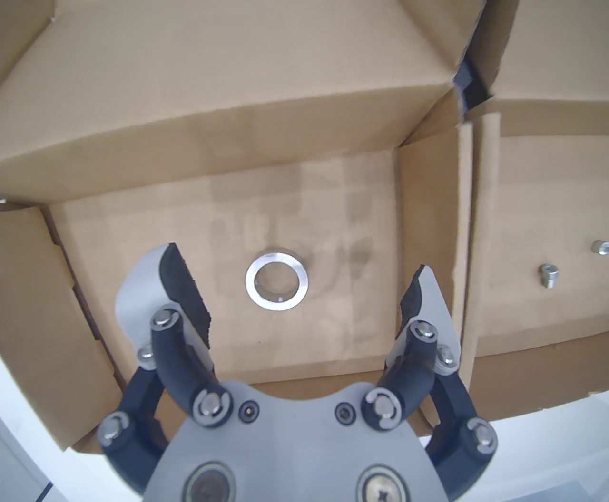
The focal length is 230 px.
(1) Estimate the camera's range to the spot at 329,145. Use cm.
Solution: About 15.1 cm from the camera.
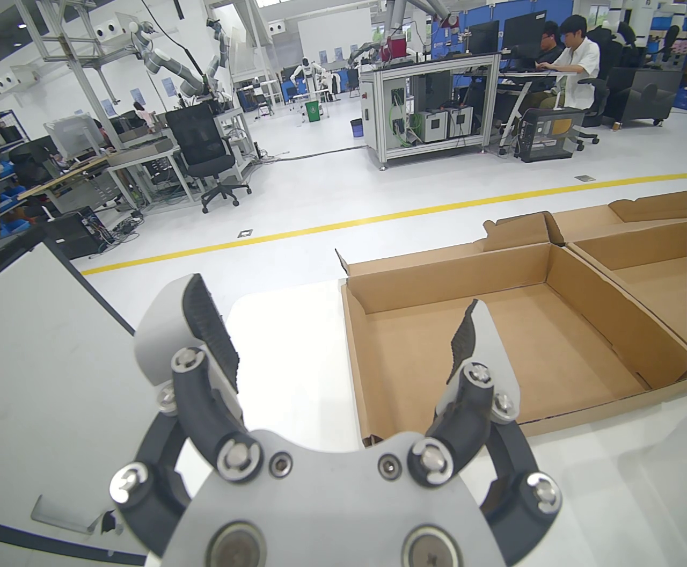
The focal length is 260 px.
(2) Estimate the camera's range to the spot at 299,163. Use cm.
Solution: About 368.5 cm from the camera.
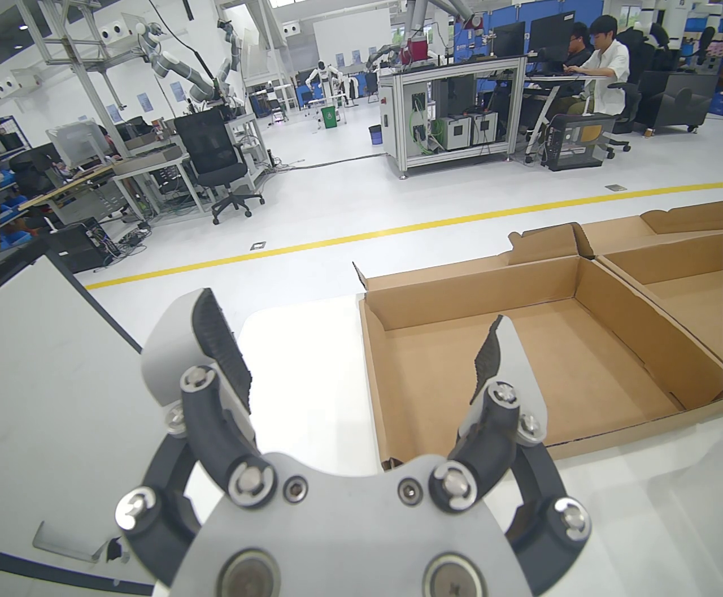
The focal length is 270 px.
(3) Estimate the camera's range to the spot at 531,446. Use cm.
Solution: About 7.7 cm from the camera.
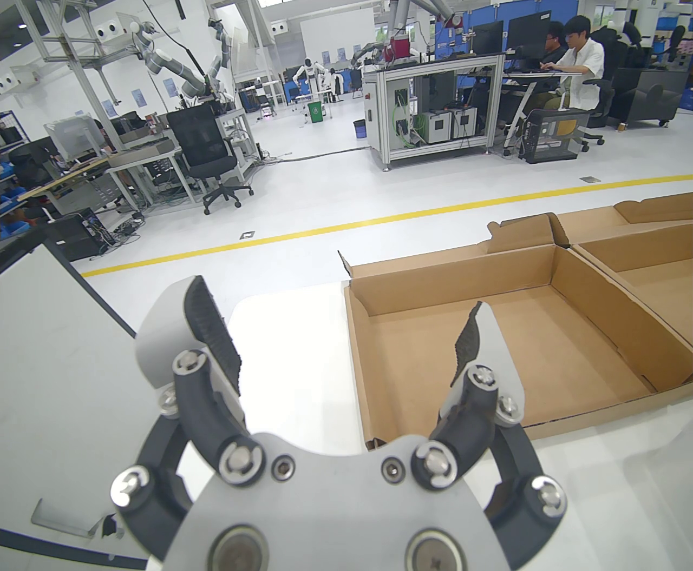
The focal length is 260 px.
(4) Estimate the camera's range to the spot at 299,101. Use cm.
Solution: About 611.6 cm from the camera.
